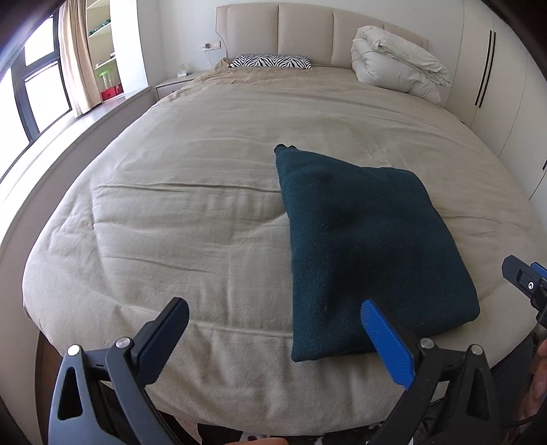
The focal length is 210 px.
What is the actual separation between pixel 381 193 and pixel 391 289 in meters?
0.130

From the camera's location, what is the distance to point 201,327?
18.8 cm

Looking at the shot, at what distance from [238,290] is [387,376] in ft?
0.605

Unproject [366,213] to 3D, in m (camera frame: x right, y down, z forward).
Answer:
(0.108, -0.024, 0.224)

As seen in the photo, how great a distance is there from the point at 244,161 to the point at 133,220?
0.210m

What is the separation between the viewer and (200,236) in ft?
0.835

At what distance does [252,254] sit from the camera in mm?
241

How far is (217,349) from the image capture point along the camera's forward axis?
0.573ft

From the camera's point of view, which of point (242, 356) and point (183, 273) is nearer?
point (242, 356)

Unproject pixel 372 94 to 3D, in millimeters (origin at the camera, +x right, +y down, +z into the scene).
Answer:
(470, -660, 746)

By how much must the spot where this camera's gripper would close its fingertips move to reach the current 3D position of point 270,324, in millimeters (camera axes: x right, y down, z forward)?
(-2, 53, 62)

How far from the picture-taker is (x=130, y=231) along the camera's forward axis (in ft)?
0.835

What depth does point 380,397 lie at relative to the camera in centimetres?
13.6

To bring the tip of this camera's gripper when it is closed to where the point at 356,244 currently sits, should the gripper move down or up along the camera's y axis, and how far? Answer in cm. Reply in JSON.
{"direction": "up", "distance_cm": 2.4}

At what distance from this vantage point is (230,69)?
3.608 ft

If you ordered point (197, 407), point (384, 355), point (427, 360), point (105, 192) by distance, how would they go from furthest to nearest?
point (105, 192), point (197, 407), point (384, 355), point (427, 360)

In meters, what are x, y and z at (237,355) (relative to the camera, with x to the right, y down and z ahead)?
(-0.034, 0.114, 0.173)

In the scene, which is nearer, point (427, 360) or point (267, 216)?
point (427, 360)

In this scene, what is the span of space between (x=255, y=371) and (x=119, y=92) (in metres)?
2.411

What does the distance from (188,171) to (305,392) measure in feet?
1.179

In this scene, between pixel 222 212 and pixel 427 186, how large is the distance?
38.9 cm

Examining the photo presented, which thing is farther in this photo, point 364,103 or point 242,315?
point 364,103

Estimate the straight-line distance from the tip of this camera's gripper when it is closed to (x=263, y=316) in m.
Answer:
0.082

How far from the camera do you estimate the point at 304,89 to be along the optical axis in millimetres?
696

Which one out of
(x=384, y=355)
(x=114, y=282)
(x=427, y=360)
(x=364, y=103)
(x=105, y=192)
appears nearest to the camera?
(x=427, y=360)

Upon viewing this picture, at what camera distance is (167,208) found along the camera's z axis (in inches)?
11.01

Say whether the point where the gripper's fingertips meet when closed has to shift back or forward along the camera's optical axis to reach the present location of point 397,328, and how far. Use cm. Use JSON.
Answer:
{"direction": "back", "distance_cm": 5.5}
